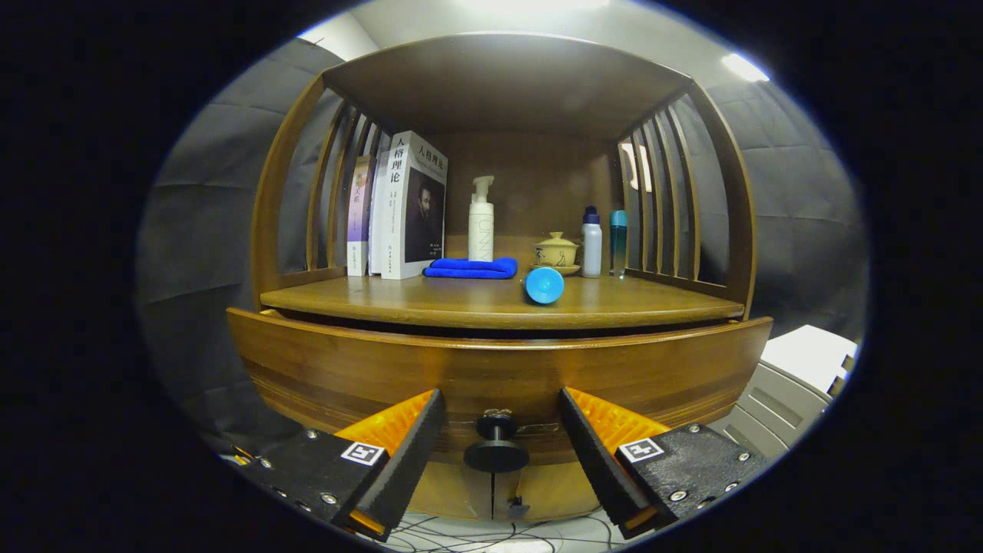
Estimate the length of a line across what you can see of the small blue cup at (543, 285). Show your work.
Physical size ≈ 3.4 cm
Edge pixels: (525, 285), (564, 285)
Size in pixels = 564 - 525 = 39 px
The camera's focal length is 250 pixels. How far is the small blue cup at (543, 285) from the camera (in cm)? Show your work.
Distance = focal length · physical size / size in pixels = 250 · 3.4 / 39 = 21.8 cm
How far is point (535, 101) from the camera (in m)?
0.34
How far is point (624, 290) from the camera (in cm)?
28.9
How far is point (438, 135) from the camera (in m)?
0.48
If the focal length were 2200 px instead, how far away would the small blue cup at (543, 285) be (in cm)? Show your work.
Distance = focal length · physical size / size in pixels = 2200 · 3.4 / 39 = 191.8 cm
